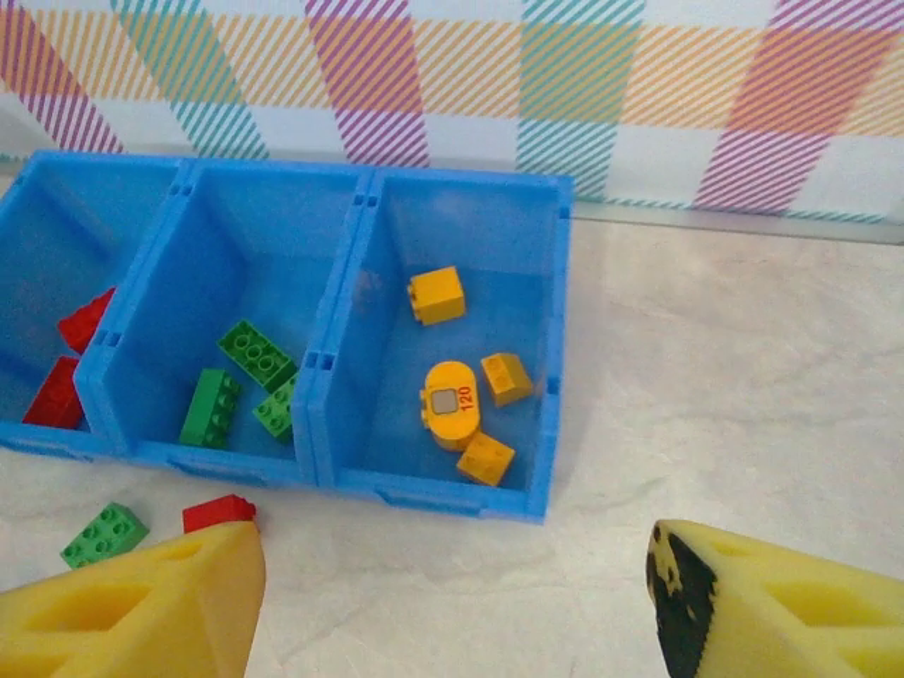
1. the green brick seen at x=256, y=353, width
3.2cm
